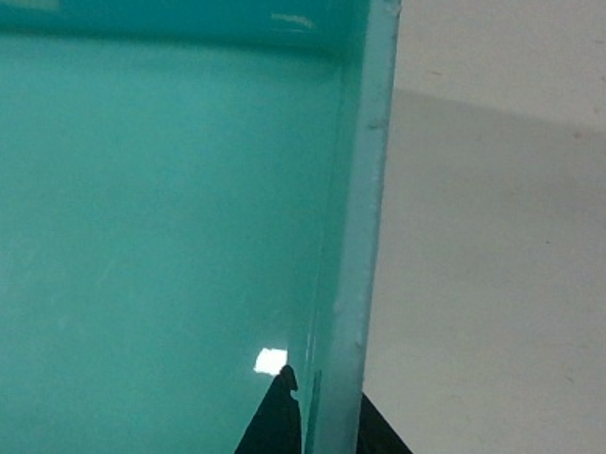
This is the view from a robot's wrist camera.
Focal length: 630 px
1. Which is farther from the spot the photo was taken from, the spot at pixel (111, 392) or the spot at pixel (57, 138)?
The spot at pixel (57, 138)
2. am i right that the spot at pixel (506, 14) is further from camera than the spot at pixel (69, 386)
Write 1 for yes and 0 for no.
1
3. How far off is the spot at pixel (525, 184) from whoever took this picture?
Approx. 18.1 cm
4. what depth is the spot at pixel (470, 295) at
Approx. 16.8 cm
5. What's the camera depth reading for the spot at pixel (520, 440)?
Approx. 15.3 cm
